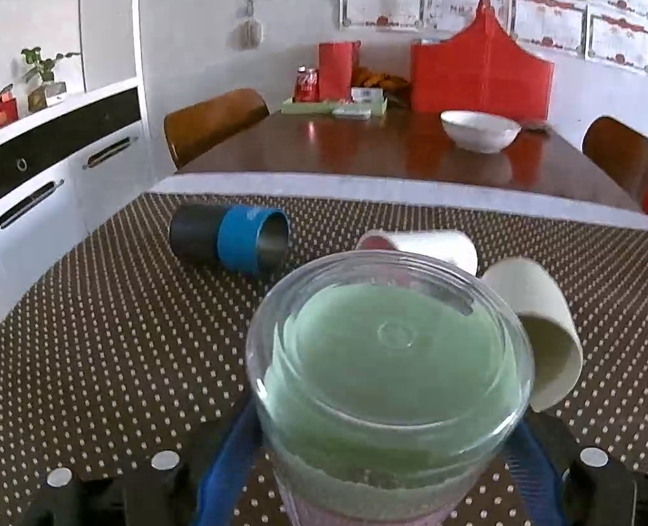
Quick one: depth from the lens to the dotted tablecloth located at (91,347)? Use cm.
31.2
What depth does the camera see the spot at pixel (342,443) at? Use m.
0.072
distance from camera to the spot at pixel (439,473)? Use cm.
6.9
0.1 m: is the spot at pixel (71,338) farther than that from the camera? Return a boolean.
true
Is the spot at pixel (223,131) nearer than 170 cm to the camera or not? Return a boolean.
true
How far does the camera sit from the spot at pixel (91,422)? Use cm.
24.2
